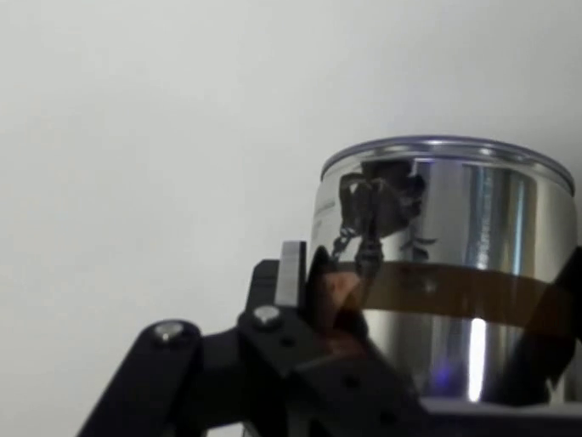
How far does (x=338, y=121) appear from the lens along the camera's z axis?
21.7cm

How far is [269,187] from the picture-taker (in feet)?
0.81

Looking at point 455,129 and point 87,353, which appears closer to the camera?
point 455,129

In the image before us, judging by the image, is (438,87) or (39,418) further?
(39,418)

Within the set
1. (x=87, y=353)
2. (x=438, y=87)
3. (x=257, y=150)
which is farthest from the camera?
(x=87, y=353)

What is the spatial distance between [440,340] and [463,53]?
0.10 meters

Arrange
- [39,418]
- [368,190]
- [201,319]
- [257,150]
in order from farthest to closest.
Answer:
1. [39,418]
2. [201,319]
3. [257,150]
4. [368,190]

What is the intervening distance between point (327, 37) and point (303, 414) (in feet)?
0.44

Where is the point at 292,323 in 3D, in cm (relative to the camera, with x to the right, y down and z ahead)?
(0.0, 2.2, 12.3)

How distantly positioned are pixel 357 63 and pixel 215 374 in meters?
0.12

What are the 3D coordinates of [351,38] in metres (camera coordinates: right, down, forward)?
(0.020, -0.060, 0.193)

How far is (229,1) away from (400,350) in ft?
0.41

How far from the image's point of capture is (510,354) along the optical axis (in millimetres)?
134

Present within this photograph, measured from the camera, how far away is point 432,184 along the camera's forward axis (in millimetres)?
146

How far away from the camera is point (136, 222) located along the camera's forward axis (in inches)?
10.79

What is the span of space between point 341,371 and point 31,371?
36.3 centimetres

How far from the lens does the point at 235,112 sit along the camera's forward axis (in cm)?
22.1

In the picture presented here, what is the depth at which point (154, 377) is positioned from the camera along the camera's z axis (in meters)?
0.11

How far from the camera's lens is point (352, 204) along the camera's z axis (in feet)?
0.51

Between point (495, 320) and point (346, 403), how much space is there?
60 mm

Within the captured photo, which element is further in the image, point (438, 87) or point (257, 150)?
point (257, 150)

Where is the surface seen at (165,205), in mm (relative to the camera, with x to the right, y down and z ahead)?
(-56, -6, 264)

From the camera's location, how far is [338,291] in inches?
5.76
